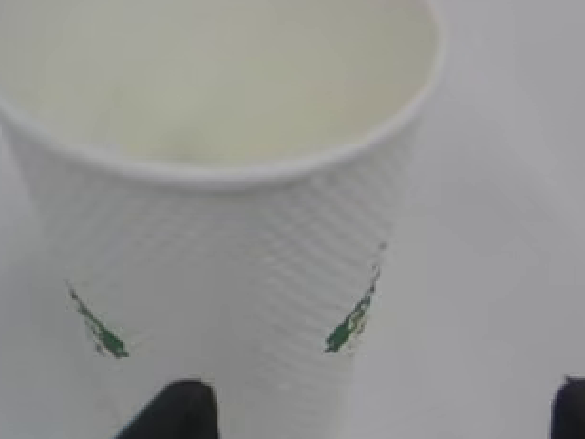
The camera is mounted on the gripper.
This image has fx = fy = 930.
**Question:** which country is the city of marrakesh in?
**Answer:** marrakesh is in morocco.

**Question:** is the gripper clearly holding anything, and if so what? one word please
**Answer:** nothing

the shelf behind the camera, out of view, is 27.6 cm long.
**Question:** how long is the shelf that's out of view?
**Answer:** 27.6 cm

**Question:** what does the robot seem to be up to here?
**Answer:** probably reaching for a paper cup

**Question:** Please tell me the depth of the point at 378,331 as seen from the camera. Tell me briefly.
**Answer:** Measured from the camera, the point at 378,331 is 266 millimeters away.

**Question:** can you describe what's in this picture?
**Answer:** a white textured paper cup with small green marks on its side sits against a plain pale background. two dark gripper tips poke in along the bottom edge, and the whole shot is a bit blurry.

